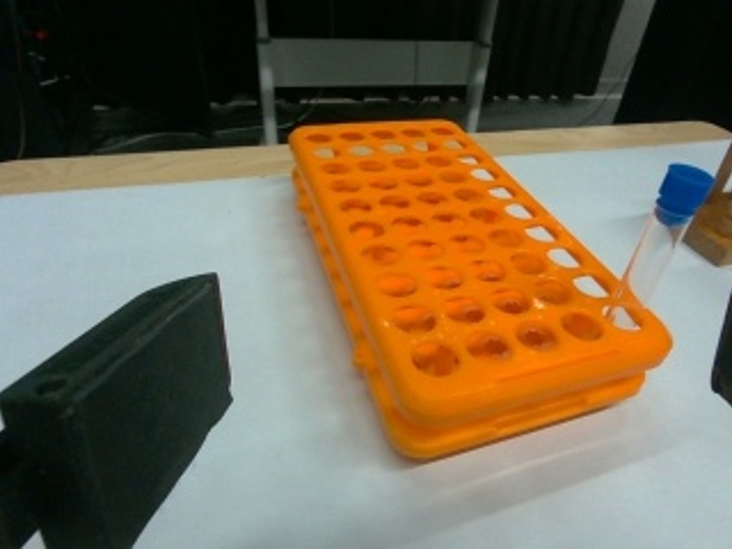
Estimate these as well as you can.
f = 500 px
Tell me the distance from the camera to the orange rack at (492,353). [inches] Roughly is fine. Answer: 8
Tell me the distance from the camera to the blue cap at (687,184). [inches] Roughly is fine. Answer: 7
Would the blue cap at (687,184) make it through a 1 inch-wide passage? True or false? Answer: True
